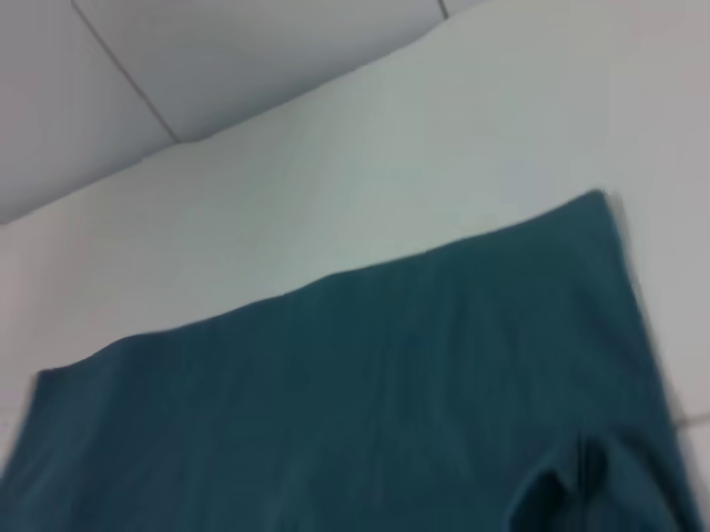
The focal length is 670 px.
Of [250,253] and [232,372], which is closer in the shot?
[232,372]

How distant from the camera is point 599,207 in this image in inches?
17.43

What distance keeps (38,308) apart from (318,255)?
0.38 meters

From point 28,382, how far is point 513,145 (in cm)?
49.0

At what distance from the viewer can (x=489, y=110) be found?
60.1cm

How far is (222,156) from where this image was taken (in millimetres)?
816

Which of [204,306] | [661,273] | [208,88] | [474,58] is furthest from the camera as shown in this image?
[208,88]

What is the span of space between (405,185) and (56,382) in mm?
359

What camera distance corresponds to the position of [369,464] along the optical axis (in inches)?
15.10

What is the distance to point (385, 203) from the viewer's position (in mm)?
571

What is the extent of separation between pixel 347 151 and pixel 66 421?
35.5cm

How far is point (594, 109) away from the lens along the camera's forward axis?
20.81 inches

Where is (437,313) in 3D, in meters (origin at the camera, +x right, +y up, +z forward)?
(0.050, -0.029, 0.444)

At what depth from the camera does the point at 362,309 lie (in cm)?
48.4

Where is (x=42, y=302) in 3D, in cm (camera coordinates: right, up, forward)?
(-35.5, -3.6, 75.4)

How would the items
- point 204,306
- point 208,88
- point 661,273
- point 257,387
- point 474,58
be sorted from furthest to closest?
point 208,88 > point 474,58 > point 204,306 > point 257,387 > point 661,273

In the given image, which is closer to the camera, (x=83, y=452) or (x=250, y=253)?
(x=83, y=452)

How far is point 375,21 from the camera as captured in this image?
2.581 ft

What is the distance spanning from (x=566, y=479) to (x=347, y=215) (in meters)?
0.33

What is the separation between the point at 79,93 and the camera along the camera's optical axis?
0.88m

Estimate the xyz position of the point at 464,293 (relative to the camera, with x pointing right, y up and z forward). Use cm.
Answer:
(6.8, -1.6, 44.7)

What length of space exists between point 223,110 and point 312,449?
582 millimetres

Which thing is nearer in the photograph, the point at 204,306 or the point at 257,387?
the point at 257,387
